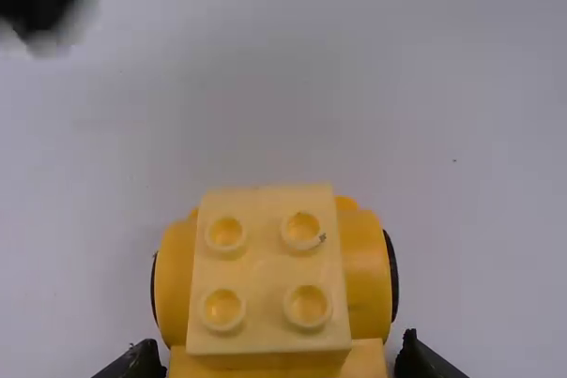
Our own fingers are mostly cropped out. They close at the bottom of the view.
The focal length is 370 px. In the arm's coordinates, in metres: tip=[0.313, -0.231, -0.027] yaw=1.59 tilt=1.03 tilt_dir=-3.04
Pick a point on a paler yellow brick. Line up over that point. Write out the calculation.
Paler yellow brick: at (268, 272)
Where the gripper would land: (276, 361)
Offset right in the picture ≈ 0.003 m
Offset up in the picture ≈ 0.011 m
Picture right, in the arm's axes = (cos(yaw), sin(yaw)) = (cos(1.59), sin(1.59)) = (-0.019, 1.000)
Picture up, in the arm's axes = (-sin(yaw), cos(yaw)) = (-1.000, -0.019)
Move = offset right × picture right + offset up × picture up = 0.003 × (-0.019, 1.000) + 0.011 × (-1.000, -0.019) = (-0.011, 0.003) m
Target = tip + move = (0.313, -0.231) + (-0.011, 0.003) = (0.302, -0.228) m
Distance to move = √((-0.011)² + 0.003²) = 0.011 m
Lined up before the move (within 0.02 m)? 0.011 < 0.02, so yes
